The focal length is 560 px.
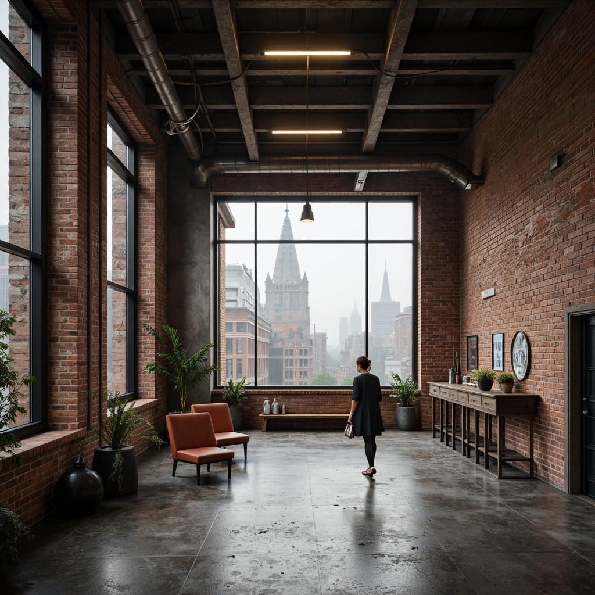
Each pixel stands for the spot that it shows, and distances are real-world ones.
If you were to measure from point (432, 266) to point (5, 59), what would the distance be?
8168mm

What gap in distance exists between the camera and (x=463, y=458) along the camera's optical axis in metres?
8.23

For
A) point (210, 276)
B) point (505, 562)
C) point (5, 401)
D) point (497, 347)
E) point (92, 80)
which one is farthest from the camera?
point (210, 276)

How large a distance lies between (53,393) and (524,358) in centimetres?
581

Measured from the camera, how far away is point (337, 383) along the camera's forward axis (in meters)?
11.7

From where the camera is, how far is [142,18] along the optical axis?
6.05m

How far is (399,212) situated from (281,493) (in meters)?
7.24

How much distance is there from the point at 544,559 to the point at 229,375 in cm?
805

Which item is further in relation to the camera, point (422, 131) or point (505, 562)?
point (422, 131)

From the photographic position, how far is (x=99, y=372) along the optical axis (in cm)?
667

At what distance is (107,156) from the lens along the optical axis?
8031 mm

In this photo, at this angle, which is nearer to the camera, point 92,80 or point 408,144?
point 92,80

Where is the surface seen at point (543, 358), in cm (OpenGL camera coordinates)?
(304, -75, -695)

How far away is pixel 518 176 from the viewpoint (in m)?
7.85

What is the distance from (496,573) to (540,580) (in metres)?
0.29

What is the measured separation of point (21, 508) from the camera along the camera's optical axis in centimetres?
486

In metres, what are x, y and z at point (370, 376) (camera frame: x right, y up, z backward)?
(0.90, -0.98, -6.99)

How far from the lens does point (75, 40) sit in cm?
625

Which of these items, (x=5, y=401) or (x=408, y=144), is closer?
(x=5, y=401)

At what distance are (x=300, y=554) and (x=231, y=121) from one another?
7.63 m

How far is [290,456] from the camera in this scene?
833cm

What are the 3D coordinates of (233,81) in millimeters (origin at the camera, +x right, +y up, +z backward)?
(-861, 2928, -7625)

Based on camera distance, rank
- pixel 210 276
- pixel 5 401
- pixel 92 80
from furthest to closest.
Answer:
pixel 210 276 > pixel 92 80 > pixel 5 401
